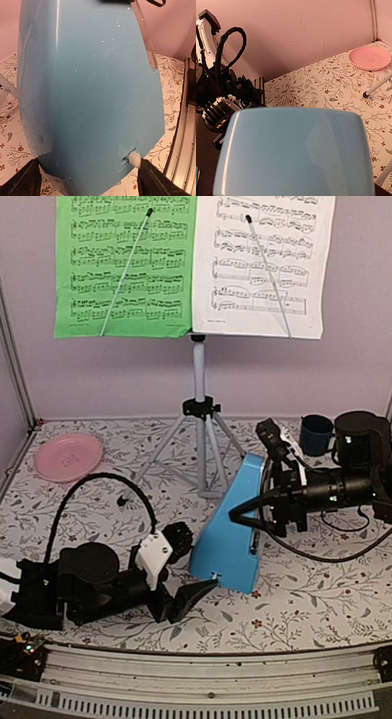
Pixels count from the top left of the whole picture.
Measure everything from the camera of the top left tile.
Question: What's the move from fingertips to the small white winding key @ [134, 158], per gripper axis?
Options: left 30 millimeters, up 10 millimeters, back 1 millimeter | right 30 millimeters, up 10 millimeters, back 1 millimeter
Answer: right 30 millimeters, up 10 millimeters, back 1 millimeter

